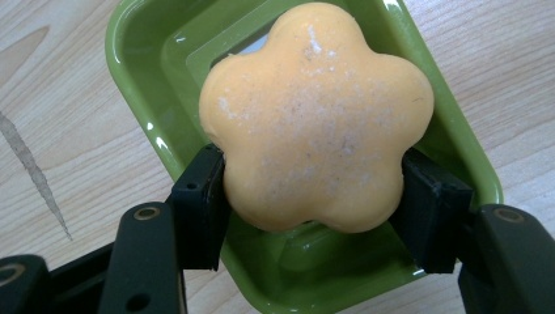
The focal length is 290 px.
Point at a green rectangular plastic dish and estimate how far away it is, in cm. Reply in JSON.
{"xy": [306, 270], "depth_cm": 11.8}
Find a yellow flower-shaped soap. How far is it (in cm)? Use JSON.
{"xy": [317, 106], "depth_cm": 7.0}
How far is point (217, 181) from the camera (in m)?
0.078
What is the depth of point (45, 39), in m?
0.143
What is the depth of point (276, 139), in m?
0.071
